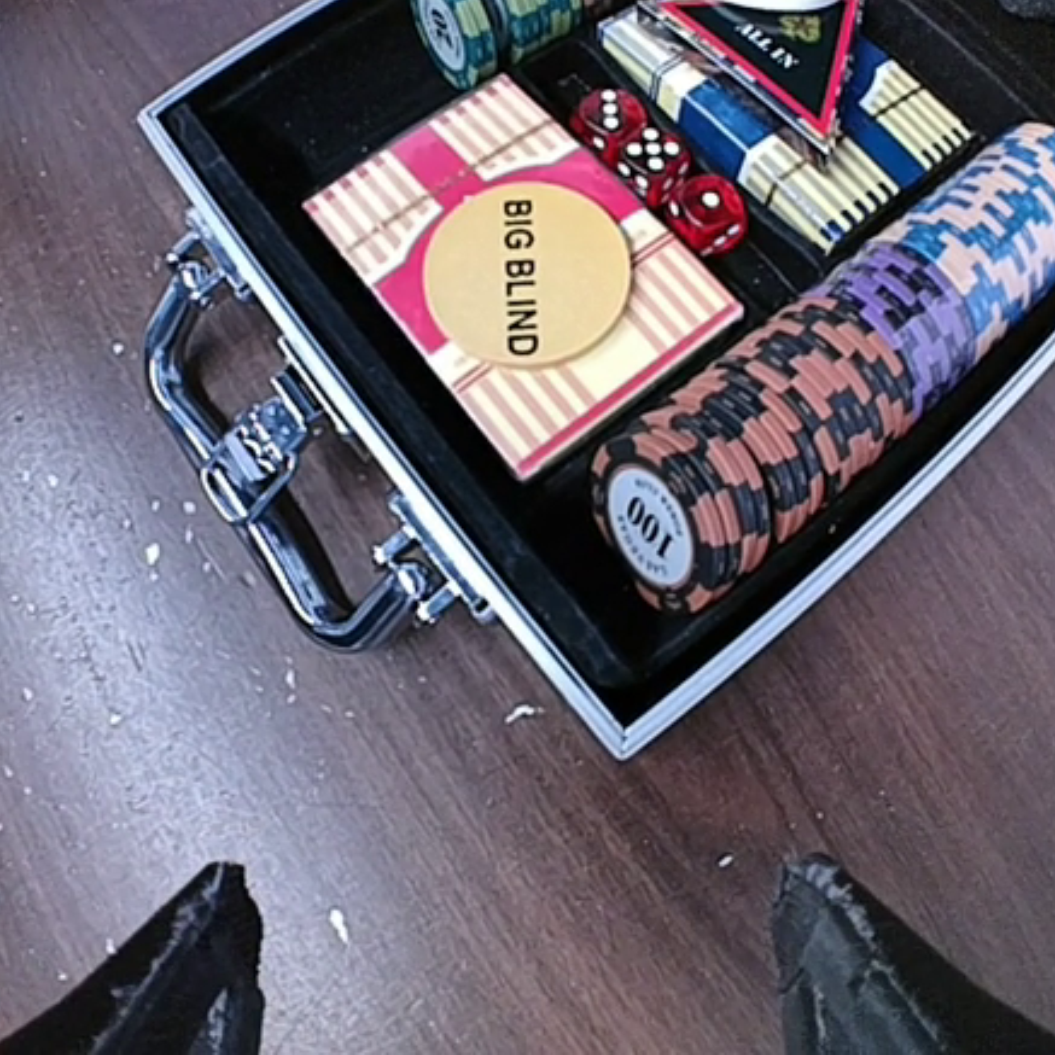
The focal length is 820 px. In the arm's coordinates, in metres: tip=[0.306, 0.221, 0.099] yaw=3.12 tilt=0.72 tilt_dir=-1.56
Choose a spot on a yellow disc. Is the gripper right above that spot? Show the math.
Yellow disc: pixel (527, 269)
Spot straight below the gripper: (530, 824)
Offset right in the picture ≈ 0.002 m
Offset up in the picture ≈ 0.122 m
Picture right, in the arm's axes = (cos(yaw), sin(yaw)) = (cos(3.12), sin(3.12)) = (-1.000, 0.022)
Picture up, in the arm's axes = (-sin(yaw), cos(yaw)) = (-0.022, -1.000)
Move = offset right × picture right + offset up × picture up = 0.002 × (-1.000, 0.022) + 0.122 × (-0.022, -1.000) = (-0.005, -0.122) m
New position = tip + move = (0.306, 0.221) + (-0.005, -0.122) = (0.301, 0.099) m
Length of the move = √((-0.005)² + (-0.122)²) = 0.122 m
Lined up (within 0.02 m)? 0.122 ≥ 0.02, so no
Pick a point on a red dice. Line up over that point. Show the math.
Red dice: pixel (703, 211)
Spot straight below the gripper: (530, 824)
Offset right in the picture ≈ 0.048 m
Offset up in the picture ≈ 0.146 m
Picture right, in the arm's axes = (cos(yaw), sin(yaw)) = (cos(3.12), sin(3.12)) = (-1.000, 0.022)
Picture up, in the arm's axes = (-sin(yaw), cos(yaw)) = (-0.022, -1.000)
Move = offset right × picture right + offset up × picture up = 0.048 × (-1.000, 0.022) + 0.146 × (-0.022, -1.000) = (-0.051, -0.145) m
New position = tip + move = (0.306, 0.221) + (-0.051, -0.145) = (0.255, 0.076) m
Length of the move = √((-0.051)² + (-0.145)²) = 0.154 m
Lined up to begin with (within 0.02 m)? 0.154 ≥ 0.02, so no
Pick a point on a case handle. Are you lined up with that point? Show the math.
Case handle: pixel (247, 462)
Spot straight below the gripper: (530, 824)
Offset right in the picture ≈ -0.062 m
Offset up in the picture ≈ 0.081 m
Picture right, in the arm's axes = (cos(yaw), sin(yaw)) = (cos(3.12), sin(3.12)) = (-1.000, 0.022)
Picture up, in the arm's axes = (-sin(yaw), cos(yaw)) = (-0.022, -1.000)
Move = offset right × picture right + offset up × picture up = -0.062 × (-1.000, 0.022) + 0.081 × (-0.022, -1.000) = (0.060, -0.082) m
New position = tip + move = (0.306, 0.221) + (0.060, -0.082) = (0.366, 0.139) m
Length of the move = √(0.060² + (-0.082)²) = 0.102 m
Lined up (within 0.02 m)? 0.102 ≥ 0.02, so no
